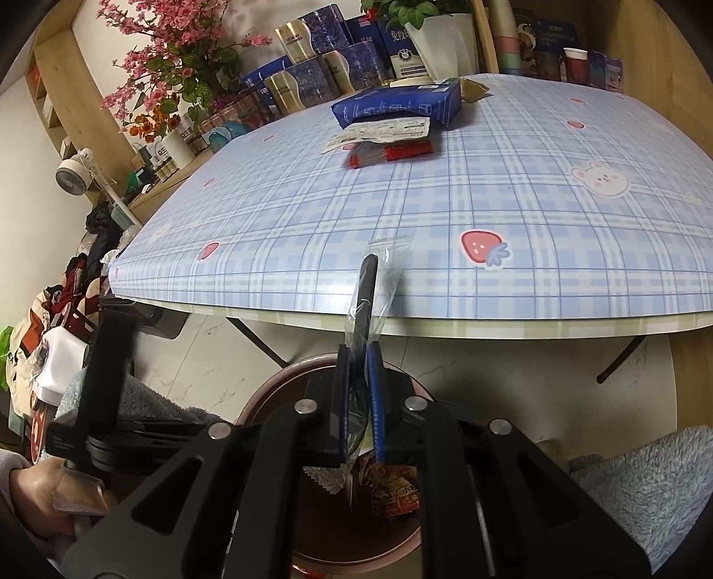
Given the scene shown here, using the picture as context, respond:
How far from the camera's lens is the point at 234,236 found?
256mm

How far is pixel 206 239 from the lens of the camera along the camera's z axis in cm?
28.3

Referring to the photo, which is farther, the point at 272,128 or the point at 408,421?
the point at 272,128

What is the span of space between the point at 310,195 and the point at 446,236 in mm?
147

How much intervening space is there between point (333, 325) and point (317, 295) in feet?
0.075

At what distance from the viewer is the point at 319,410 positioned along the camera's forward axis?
0.076 metres

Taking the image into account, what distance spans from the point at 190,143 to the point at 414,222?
55.73 inches

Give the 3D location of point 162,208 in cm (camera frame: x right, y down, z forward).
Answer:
(-45.8, -18.1, 51.0)

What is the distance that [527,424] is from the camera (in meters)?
0.438

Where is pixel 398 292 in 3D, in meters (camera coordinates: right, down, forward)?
(0.024, 0.004, 0.162)

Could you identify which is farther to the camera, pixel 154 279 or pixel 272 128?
pixel 272 128

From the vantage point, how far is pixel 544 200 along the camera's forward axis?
0.157 m

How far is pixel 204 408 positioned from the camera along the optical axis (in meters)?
0.718

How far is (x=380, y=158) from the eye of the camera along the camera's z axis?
0.251m

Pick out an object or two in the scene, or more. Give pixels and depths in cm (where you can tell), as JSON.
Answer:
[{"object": "clear sleeve", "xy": [367, 285]}, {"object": "blue pack", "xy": [400, 104], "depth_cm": 25.0}, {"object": "table", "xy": [535, 222], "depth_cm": 14.8}, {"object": "paper slip", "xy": [384, 132], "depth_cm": 25.2}, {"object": "red wrapper", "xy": [391, 154], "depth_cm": 24.5}]

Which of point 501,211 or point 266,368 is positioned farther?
point 266,368

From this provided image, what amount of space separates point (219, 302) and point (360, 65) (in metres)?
0.826

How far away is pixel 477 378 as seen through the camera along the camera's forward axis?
0.545 m
